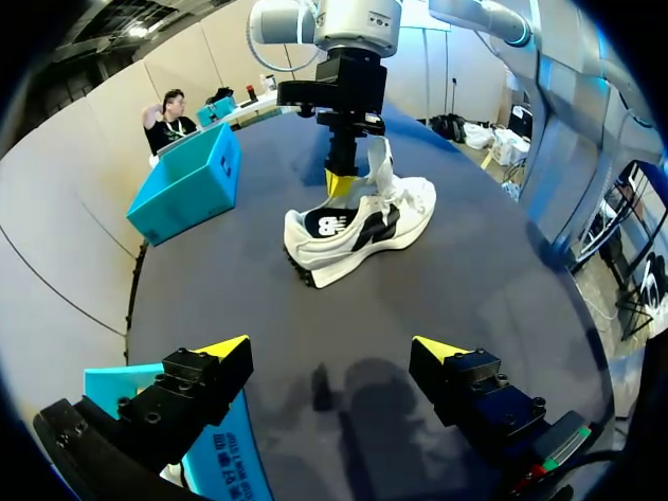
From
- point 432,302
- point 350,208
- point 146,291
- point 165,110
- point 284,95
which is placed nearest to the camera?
point 284,95

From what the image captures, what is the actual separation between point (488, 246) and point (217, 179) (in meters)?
0.582

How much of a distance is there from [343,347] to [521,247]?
38.0 cm

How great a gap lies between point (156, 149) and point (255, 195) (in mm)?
1672

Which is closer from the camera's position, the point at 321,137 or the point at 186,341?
the point at 186,341

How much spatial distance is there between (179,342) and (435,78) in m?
2.774

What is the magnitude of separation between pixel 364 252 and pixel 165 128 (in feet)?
6.703

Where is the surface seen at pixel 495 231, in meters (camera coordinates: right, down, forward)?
(0.317, -0.039, 0.354)

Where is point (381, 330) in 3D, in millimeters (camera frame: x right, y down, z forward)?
(67, 112, 294)

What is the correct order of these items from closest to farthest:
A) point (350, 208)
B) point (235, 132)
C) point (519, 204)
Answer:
point (350, 208) → point (519, 204) → point (235, 132)

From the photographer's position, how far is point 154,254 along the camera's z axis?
489 millimetres

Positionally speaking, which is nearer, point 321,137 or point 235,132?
point 321,137

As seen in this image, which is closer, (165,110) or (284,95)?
(284,95)

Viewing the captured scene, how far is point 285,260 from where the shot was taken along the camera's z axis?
15.58 inches

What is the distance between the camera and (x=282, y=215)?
1.537 ft

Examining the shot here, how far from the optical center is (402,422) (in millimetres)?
213

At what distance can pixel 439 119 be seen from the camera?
1.948 metres

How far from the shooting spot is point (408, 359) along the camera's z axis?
0.263 meters

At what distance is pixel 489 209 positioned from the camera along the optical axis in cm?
38.8

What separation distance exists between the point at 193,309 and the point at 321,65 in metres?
0.453

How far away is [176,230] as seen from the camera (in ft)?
1.649

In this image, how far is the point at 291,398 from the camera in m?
0.254

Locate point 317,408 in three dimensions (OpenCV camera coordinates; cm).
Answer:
(-2.2, 20.8, 24.2)
